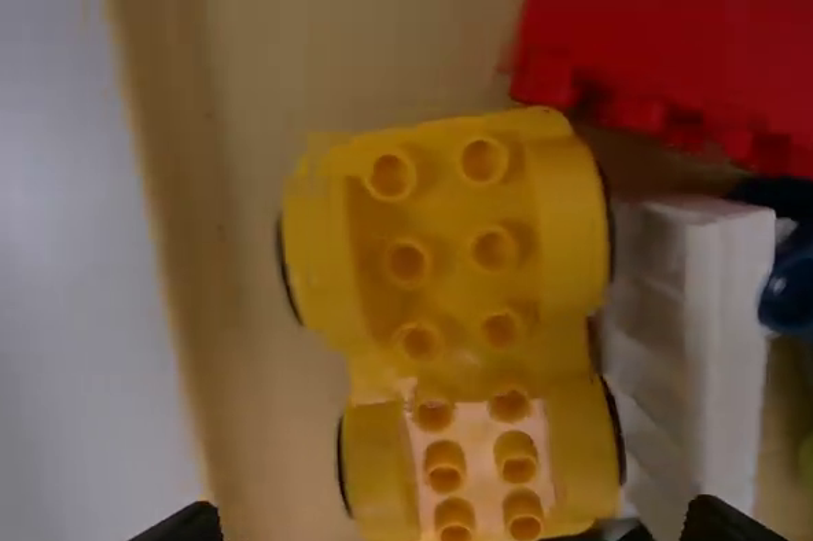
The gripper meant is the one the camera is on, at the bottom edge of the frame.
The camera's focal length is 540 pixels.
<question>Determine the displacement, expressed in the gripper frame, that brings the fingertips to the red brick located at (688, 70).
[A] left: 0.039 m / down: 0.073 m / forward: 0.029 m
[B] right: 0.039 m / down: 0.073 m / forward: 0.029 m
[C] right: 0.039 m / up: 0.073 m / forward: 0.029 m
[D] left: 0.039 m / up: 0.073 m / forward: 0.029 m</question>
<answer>[C] right: 0.039 m / up: 0.073 m / forward: 0.029 m</answer>
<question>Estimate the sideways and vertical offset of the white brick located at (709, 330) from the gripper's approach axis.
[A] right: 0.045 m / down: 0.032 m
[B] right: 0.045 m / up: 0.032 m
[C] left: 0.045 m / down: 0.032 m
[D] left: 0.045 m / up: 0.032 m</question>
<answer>[B] right: 0.045 m / up: 0.032 m</answer>
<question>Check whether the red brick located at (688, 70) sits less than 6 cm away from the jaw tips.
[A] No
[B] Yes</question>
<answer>[A] No</answer>
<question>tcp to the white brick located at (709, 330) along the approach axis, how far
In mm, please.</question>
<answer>15 mm</answer>
